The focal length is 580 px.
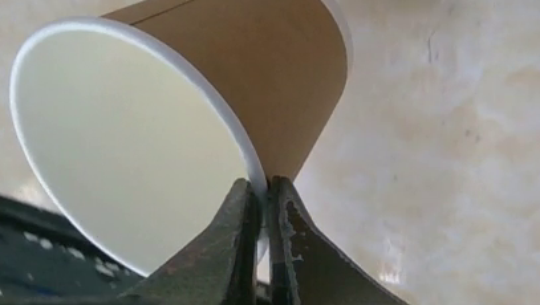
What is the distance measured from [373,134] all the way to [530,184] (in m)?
0.08

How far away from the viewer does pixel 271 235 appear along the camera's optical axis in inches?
4.16

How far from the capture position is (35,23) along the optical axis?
374mm

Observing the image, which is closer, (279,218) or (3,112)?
(279,218)

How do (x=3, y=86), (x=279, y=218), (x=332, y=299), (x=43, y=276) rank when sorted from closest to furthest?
(x=332, y=299) < (x=279, y=218) < (x=3, y=86) < (x=43, y=276)

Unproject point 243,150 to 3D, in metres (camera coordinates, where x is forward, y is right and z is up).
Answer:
(0.132, -0.006, 0.001)

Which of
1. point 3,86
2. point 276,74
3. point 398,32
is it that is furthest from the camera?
point 3,86

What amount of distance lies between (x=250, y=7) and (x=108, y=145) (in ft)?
0.21

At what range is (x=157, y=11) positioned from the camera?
147mm

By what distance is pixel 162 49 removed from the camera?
130 mm

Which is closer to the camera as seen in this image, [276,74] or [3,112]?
[276,74]

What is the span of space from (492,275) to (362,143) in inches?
4.00

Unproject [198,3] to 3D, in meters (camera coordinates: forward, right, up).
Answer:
(0.156, -0.020, 0.041)

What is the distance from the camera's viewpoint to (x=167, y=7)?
15.1 cm

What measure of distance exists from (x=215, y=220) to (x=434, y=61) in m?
0.19

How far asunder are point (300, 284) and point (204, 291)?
1.4 centimetres

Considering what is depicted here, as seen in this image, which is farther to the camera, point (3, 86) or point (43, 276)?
point (43, 276)

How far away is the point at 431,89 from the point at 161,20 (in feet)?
0.57

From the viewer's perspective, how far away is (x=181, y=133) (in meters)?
0.18

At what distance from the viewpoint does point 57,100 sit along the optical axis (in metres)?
0.17

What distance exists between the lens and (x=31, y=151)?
0.18 meters

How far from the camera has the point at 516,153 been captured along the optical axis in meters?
0.28

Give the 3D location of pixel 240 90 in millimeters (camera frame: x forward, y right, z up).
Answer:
(136, -7, 15)
